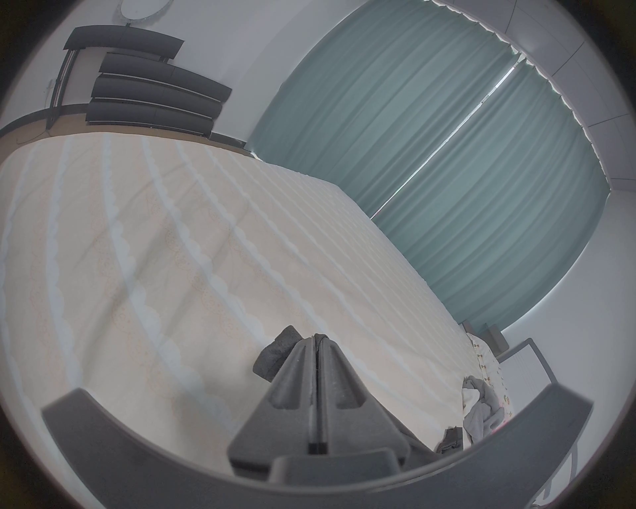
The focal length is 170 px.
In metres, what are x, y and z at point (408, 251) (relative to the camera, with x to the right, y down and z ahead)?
(0.740, -0.027, 1.301)

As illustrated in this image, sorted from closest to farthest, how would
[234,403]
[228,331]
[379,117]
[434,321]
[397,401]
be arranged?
[234,403] → [228,331] → [397,401] → [434,321] → [379,117]

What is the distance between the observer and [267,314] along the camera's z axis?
0.178m

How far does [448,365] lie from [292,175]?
0.865m

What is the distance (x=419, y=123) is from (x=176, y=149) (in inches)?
60.66

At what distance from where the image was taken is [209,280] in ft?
0.519

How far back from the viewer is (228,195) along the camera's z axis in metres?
0.275

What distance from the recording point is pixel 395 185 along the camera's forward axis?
1.228 meters

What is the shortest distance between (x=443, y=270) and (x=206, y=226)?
1.553 metres

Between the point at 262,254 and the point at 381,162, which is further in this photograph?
the point at 381,162

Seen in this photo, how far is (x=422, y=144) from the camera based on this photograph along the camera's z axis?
1.042 metres

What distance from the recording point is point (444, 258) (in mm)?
1181

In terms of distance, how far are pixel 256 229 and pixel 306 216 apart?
7.50 inches

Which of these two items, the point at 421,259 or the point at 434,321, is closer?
the point at 434,321

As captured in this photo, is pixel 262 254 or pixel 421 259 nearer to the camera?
pixel 262 254

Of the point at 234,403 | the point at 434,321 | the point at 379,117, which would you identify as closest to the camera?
the point at 234,403

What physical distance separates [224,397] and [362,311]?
9.98 inches

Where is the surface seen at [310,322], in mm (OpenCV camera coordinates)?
(-9, 86, 209)

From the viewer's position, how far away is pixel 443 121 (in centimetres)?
91.2

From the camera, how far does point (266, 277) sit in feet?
0.701

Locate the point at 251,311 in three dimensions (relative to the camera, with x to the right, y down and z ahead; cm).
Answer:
(-6.9, 6.0, 16.7)

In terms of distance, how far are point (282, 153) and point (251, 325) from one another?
187.8cm

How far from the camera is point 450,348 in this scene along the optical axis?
1.675ft
